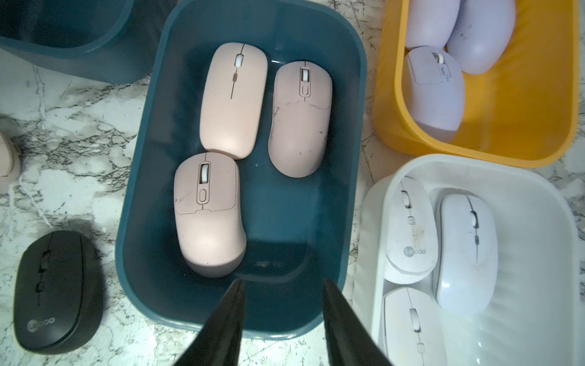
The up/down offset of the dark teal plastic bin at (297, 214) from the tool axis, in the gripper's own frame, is 4 centimeters down.
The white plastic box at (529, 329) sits 25 centimeters from the gripper's fingertips.
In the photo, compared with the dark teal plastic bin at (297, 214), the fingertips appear lower.
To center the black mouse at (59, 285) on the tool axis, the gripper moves 19 centimeters left and 6 centimeters down.
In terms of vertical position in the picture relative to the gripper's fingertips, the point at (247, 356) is further down.
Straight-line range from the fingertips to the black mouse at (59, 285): 21 centimeters.
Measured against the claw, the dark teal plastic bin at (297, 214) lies right.
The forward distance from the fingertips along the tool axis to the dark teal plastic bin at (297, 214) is 12 centimeters.
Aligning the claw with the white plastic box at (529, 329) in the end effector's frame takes 22 centimeters right and 11 centimeters down.
